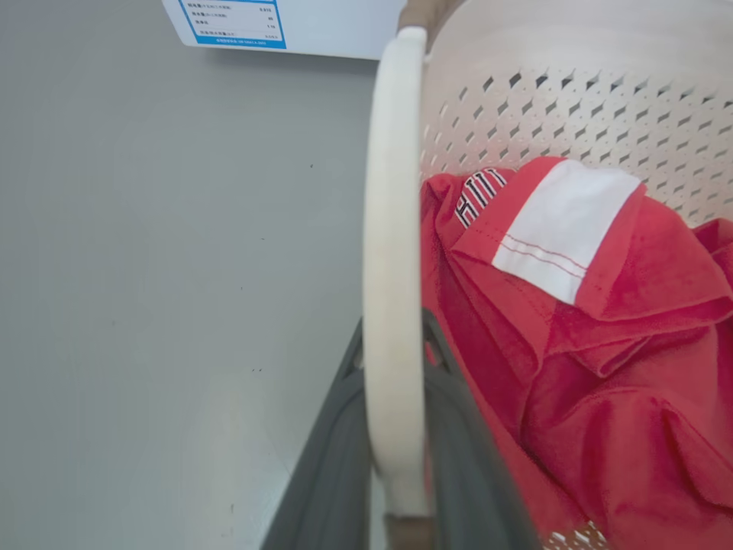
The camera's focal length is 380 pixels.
Prompt: From this vantage point, how far off is the surface at (460, 181)? Roughly is fine.
Response: 0.19 meters

Prompt: Need the closer of the surface at (347, 98) and the surface at (282, 435) to the camera.
Response: the surface at (282, 435)

Prompt: Work out how far the surface at (566, 192) is from the camera's viewpoint. Roughly is fine.
Response: 0.15 meters

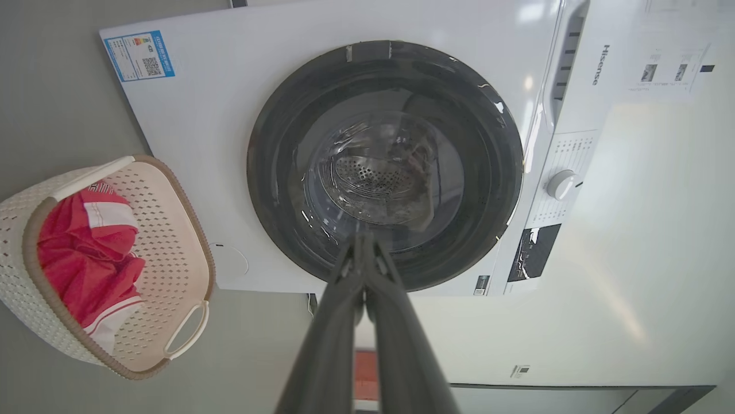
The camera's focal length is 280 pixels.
Prompt: From this vantage point, how far off is the surface at (557, 29)? Roughly is fine.
Response: 0.39 meters

Prompt: Need the closer of the surface at (126, 233) and the surface at (281, 249) to the camera.
Response: the surface at (126, 233)

Prompt: Work out how far the surface at (505, 241) is from the camera's viewpoint. Roughly is fine.
Response: 0.58 meters

